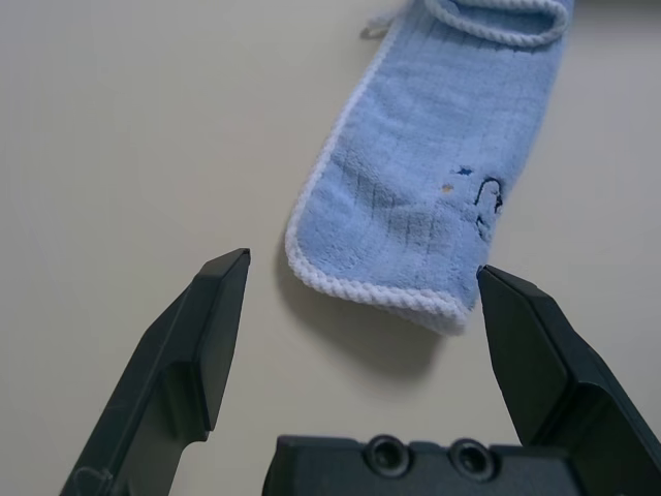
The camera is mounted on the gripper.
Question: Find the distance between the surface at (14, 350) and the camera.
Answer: 20.6 centimetres.

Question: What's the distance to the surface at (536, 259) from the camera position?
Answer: 22.3 centimetres.

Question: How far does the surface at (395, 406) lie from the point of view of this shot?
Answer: 19.3 centimetres.

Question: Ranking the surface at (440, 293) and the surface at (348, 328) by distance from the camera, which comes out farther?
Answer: The surface at (348, 328).

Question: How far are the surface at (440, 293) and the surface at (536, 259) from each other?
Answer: 7.8 centimetres.

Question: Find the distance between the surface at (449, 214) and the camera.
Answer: 20.4 centimetres.

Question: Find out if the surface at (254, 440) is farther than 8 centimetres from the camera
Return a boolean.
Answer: True

